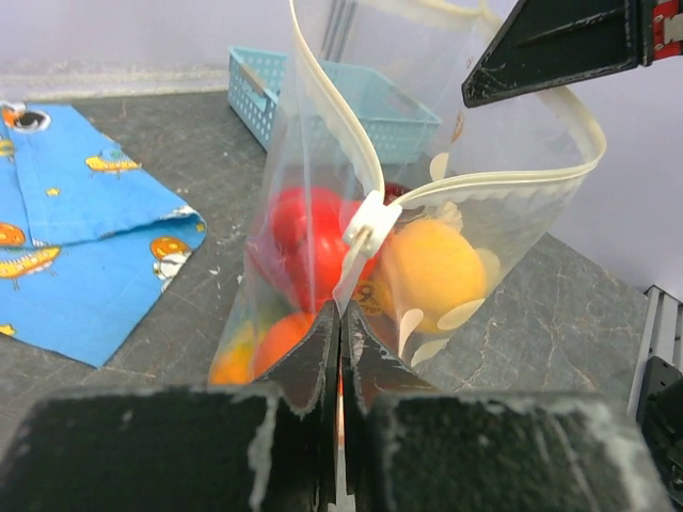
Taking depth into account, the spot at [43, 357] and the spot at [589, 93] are seventy-three centimetres apart.
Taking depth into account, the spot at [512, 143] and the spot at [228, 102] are fifty-four centimetres apart.
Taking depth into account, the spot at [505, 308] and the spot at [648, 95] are thirty-eight centimetres apart.
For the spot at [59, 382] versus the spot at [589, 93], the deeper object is the spot at [589, 93].
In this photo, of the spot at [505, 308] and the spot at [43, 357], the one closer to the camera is the spot at [43, 357].
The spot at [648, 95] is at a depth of fifty-eight centimetres.
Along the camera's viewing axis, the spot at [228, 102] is sixty-six centimetres out.
